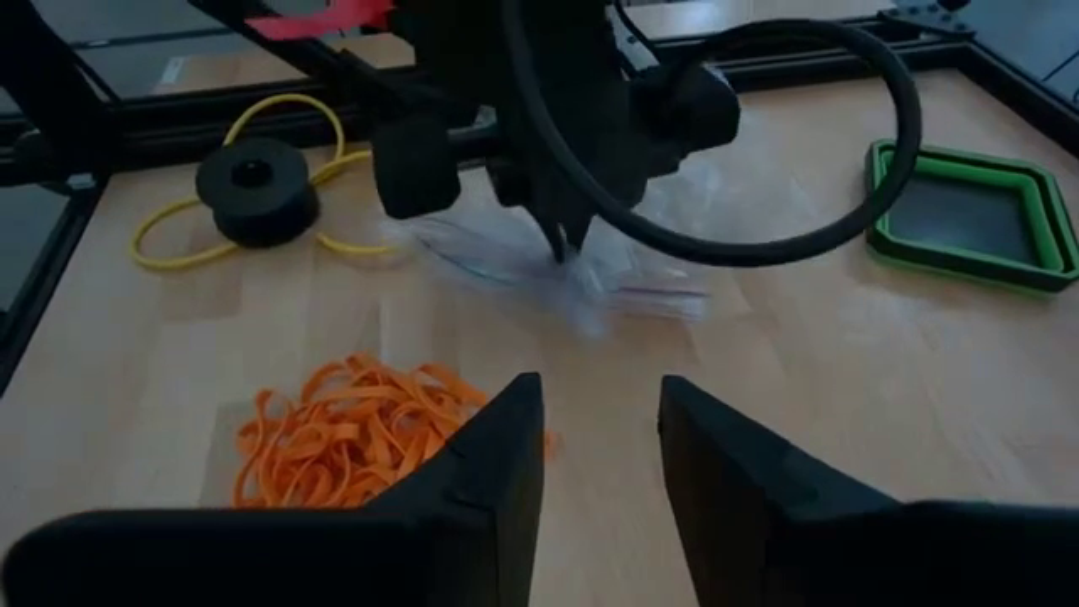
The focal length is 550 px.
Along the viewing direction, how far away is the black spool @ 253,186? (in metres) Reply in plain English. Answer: In camera coordinates, the black spool @ 253,186 has a depth of 0.349m.
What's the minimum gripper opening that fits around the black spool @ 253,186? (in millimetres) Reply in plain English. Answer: Side to side, the width of the black spool @ 253,186 is about 60mm.
